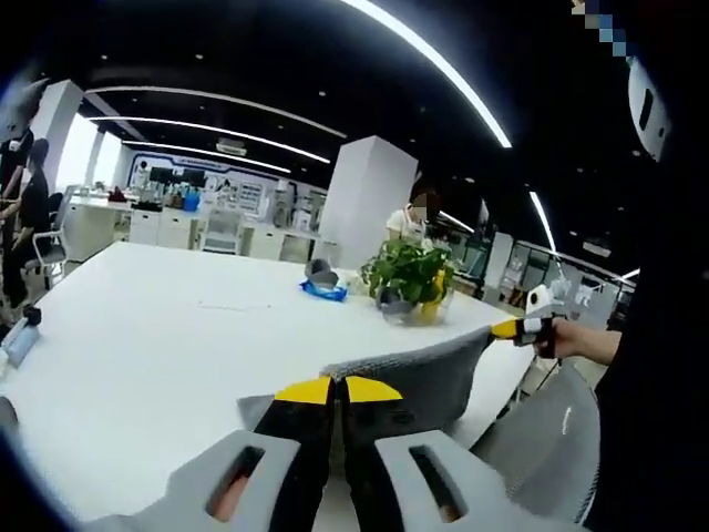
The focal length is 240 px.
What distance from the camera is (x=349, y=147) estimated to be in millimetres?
3871

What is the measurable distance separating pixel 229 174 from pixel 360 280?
5.598m

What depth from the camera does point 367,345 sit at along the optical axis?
57.8 centimetres

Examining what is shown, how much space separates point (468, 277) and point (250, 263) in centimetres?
175.9

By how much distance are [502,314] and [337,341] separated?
140.7 centimetres

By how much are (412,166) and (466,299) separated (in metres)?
3.079

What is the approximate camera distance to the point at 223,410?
0.824ft

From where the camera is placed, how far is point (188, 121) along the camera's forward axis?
137.12 inches

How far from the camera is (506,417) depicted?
307 mm

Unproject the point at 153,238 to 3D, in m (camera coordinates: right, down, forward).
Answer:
(-2.169, -0.349, 1.972)

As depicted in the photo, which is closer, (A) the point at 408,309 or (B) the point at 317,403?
(B) the point at 317,403

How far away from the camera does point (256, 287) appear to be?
76.7 cm

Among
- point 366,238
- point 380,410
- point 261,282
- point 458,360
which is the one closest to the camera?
point 380,410

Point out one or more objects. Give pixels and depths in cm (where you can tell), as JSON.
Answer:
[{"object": "white table", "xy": [144, 344]}, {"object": "potted plant", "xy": [412, 283], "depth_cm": 82.3}, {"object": "small bottle", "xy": [20, 341]}, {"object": "grey towel", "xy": [415, 375]}, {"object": "grey chair", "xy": [543, 443]}]

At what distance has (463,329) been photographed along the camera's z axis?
34.24 inches

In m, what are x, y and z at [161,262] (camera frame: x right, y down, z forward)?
(-0.700, -0.029, 0.688)

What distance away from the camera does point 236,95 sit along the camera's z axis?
273.4 centimetres

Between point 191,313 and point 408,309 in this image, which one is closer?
point 191,313
